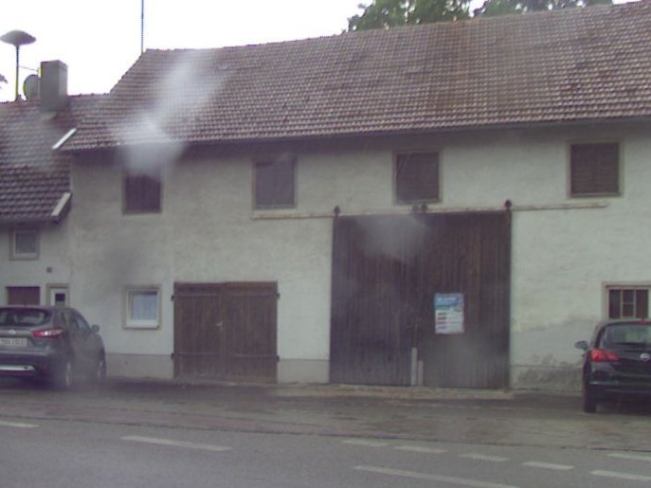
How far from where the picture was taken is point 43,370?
639 inches

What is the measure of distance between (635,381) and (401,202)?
707 cm

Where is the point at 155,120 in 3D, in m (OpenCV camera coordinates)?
(-4.03, -2.86, 22.32)

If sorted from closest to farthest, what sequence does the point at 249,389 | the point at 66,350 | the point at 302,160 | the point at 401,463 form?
the point at 401,463, the point at 66,350, the point at 249,389, the point at 302,160

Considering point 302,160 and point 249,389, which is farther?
point 302,160

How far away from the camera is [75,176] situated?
22.0 metres

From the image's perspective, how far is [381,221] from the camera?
68.0ft

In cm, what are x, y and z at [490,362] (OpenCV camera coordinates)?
(324, 235, 2004)

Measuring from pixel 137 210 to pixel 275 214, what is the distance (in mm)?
3291

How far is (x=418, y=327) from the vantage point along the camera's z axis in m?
20.4

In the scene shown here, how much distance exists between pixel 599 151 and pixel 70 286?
38.4 feet

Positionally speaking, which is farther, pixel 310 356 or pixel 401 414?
pixel 310 356

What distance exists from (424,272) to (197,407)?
730cm

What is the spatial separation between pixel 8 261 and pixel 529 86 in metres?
12.4

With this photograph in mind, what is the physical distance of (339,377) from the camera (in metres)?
20.5

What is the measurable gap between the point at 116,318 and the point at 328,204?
549 centimetres

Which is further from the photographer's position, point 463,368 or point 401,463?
point 463,368

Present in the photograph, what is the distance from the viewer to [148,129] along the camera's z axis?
21.9 meters

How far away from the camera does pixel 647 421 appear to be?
14.3m

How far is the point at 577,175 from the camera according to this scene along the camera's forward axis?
20289 mm

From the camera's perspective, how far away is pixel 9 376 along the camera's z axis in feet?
53.7

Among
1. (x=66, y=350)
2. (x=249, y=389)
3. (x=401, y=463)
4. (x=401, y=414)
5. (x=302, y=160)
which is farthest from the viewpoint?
(x=302, y=160)

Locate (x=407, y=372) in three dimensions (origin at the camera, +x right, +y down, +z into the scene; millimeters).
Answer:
(1655, 2626, 20323)
